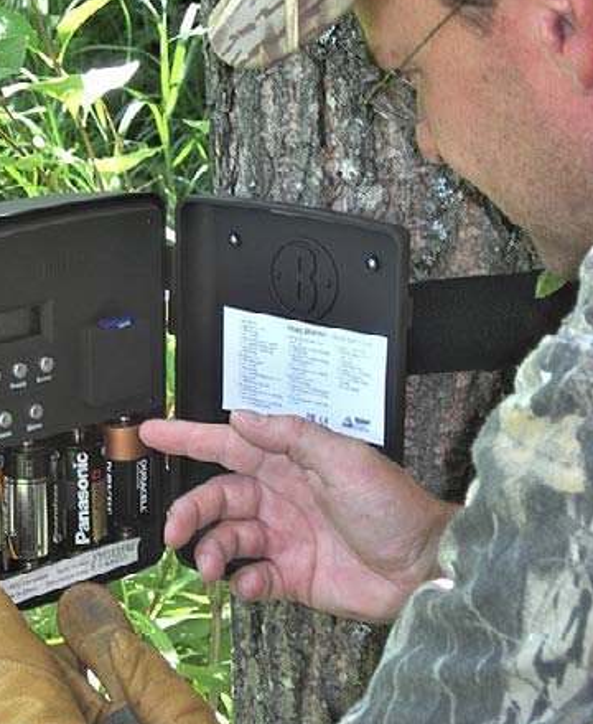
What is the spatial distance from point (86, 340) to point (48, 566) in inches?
10.1

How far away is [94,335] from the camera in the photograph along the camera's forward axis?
203 centimetres

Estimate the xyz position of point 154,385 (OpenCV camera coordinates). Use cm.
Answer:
(-17, 3, 210)

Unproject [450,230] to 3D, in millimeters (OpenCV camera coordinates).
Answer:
(181, -155, 2125)

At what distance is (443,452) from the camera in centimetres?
221

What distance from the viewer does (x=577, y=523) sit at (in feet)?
3.88

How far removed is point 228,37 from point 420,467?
0.68 metres

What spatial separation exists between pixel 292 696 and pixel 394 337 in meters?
0.61

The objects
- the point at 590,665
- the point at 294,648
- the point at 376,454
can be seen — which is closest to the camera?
the point at 590,665

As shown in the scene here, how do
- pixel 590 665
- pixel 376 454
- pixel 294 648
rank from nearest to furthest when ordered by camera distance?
pixel 590 665, pixel 376 454, pixel 294 648

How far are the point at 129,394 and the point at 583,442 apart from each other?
3.21ft

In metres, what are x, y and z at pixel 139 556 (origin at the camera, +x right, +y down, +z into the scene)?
(-0.19, 0.23, 2.15)

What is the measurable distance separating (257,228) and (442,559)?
0.80 meters

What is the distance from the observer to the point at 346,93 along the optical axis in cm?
212

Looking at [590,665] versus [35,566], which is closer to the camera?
[590,665]

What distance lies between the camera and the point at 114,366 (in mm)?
2056

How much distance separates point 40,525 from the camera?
2.01 meters

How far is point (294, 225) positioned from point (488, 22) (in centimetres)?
60

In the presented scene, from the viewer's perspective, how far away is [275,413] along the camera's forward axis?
6.69ft

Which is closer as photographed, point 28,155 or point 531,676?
point 531,676

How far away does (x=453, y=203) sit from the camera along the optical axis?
6.96 ft

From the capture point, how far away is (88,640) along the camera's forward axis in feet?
6.35
